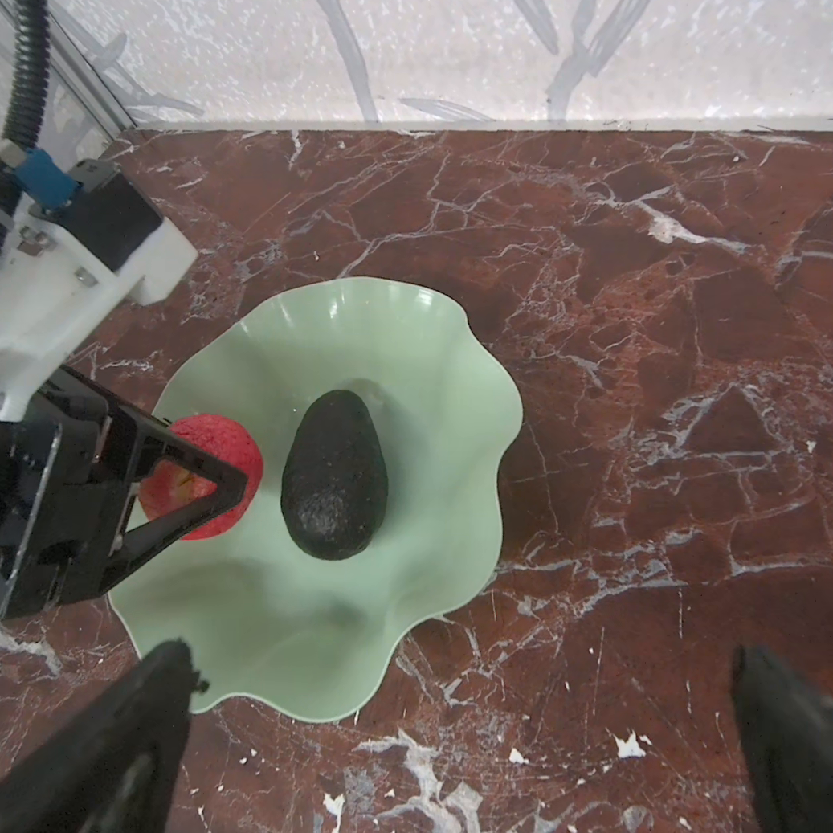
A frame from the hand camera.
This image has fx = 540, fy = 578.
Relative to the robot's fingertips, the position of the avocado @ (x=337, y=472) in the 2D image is higher.
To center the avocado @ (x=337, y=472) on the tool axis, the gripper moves 5.8 centimeters to the left and 9.1 centimeters down.
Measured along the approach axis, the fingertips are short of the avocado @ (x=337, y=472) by 16.7 centimeters.
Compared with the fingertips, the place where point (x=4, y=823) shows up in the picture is lower.
